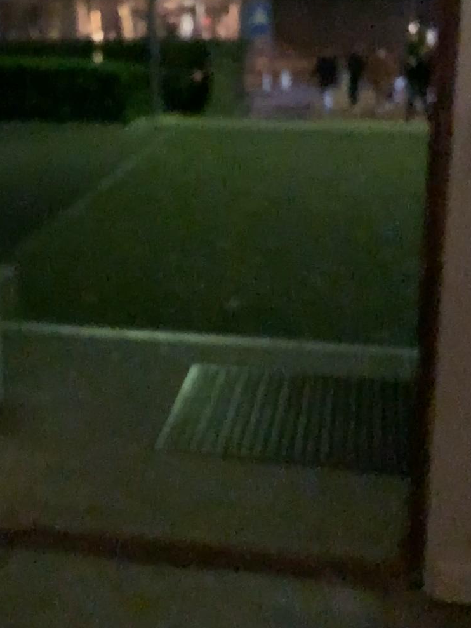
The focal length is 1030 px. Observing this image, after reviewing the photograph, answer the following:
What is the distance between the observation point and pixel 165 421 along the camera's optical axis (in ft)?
11.3

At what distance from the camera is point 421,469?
2533mm

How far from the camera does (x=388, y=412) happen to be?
353 cm

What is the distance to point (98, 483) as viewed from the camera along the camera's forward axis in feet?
10.0

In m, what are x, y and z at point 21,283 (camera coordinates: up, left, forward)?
(0.14, 1.00, 4.78)

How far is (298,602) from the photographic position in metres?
2.55

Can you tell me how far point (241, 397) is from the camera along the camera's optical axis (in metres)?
3.63

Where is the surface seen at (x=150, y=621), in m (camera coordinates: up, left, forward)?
(-0.71, 0.20, 2.47)

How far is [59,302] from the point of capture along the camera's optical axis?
4589mm

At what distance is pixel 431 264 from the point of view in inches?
93.6

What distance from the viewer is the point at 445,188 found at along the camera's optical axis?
7.52 feet
